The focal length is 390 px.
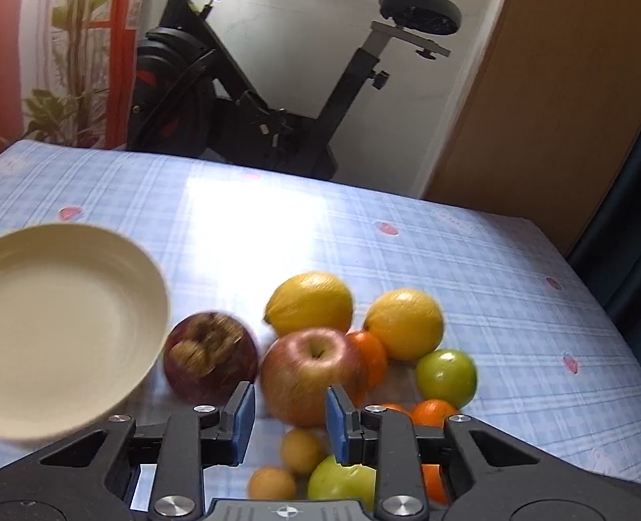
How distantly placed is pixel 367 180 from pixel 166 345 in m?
1.212

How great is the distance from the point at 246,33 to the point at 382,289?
1.174 meters

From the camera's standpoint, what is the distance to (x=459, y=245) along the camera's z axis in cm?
47.3

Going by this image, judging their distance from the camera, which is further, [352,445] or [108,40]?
[108,40]

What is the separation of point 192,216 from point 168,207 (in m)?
0.029

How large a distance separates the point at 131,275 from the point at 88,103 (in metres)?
0.831

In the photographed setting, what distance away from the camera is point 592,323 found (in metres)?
0.433

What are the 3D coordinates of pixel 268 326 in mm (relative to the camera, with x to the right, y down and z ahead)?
(-35, 45, 261)

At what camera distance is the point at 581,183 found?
0.576m

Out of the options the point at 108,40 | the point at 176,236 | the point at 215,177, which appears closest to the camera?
the point at 176,236

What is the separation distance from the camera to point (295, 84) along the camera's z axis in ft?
3.992

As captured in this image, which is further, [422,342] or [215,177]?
[215,177]

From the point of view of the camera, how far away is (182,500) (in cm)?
5.7

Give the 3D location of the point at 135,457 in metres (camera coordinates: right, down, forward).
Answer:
(-0.047, 0.049, 0.081)

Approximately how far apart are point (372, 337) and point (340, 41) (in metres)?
1.131

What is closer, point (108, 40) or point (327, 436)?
point (327, 436)

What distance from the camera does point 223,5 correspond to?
1.107 m

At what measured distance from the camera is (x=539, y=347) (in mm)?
360

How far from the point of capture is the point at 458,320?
356mm

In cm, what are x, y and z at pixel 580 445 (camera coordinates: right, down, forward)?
(24.7, 16.1, 26.9)

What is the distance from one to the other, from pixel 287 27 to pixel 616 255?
1.131 meters

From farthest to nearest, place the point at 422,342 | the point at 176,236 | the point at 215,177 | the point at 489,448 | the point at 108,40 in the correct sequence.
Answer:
the point at 108,40 → the point at 215,177 → the point at 176,236 → the point at 422,342 → the point at 489,448

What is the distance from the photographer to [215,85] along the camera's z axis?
1.058 meters
